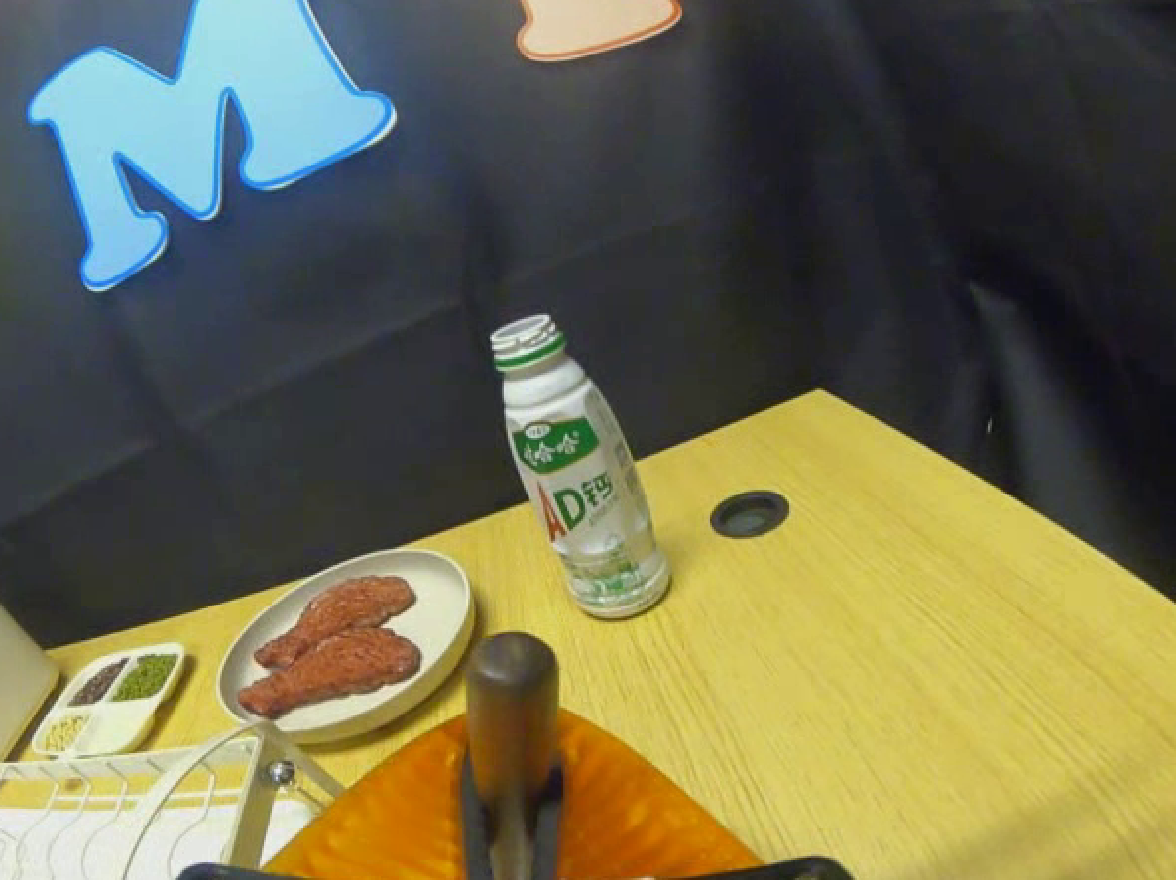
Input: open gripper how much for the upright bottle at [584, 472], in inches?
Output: Approximately 2.3 in.
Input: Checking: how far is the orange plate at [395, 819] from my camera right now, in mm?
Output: 93 mm, roughly.
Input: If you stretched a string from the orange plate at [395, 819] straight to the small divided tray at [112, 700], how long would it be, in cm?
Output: About 49.5 cm, straight-line.
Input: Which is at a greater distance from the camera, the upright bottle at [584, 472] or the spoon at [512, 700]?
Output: Looks like the upright bottle.
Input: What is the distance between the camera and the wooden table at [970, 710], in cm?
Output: 20.2 cm from the camera.
